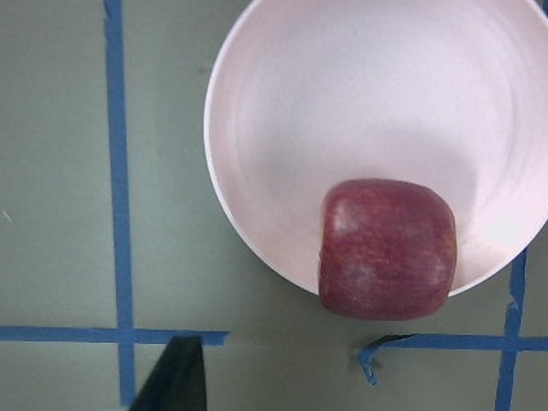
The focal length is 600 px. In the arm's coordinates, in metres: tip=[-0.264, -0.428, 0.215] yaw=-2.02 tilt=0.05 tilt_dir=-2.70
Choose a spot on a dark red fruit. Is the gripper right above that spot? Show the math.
Dark red fruit: pixel (390, 241)
Spot straight below the gripper: (360, 228)
Error right in the image ≈ 0.013 m
Error up in the image ≈ -0.006 m
Image right, in the arm's axes = (cos(yaw), sin(yaw)) = (cos(-2.02), sin(-2.02)) = (-0.434, -0.901)
Image up, in the arm's axes = (-sin(yaw), cos(yaw)) = (0.901, -0.434)
Move = error right × image right + error up × image up = 0.013 × (-0.434, -0.901) + (-0.006) × (0.901, -0.434) = (-0.011, -0.009) m
Target = tip + move = (-0.264, -0.428) + (-0.011, -0.009) = (-0.275, -0.437) m
Distance to move = √((-0.011)² + (-0.009)²) = 0.014 m
Lined up (within 0.02 m)? 0.014 < 0.02, so yes
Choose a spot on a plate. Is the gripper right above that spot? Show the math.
Plate: pixel (393, 58)
Spot straight below the gripper: (360, 228)
Error right in the image ≈ 0.022 m
Error up in the image ≈ 0.077 m
Image right, in the arm's axes = (cos(yaw), sin(yaw)) = (cos(-2.02), sin(-2.02)) = (-0.434, -0.901)
Image up, in the arm's axes = (-sin(yaw), cos(yaw)) = (0.901, -0.434)
Move = error right × image right + error up × image up = 0.022 × (-0.434, -0.901) + 0.077 × (0.901, -0.434) = (0.060, -0.053) m
Target = tip + move = (-0.264, -0.428) + (0.060, -0.053) = (-0.204, -0.481) m
Distance to move = √(0.060² + (-0.053)²) = 0.080 m
Lined up (within 0.02 m)? 0.080 ≥ 0.02, so no
